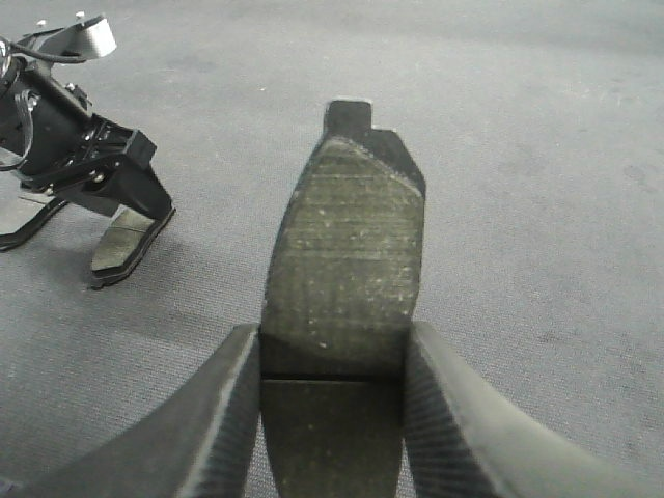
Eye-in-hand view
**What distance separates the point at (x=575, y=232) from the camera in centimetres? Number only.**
44.6

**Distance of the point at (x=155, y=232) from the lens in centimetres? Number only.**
44.1

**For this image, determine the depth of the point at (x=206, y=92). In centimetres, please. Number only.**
63.1

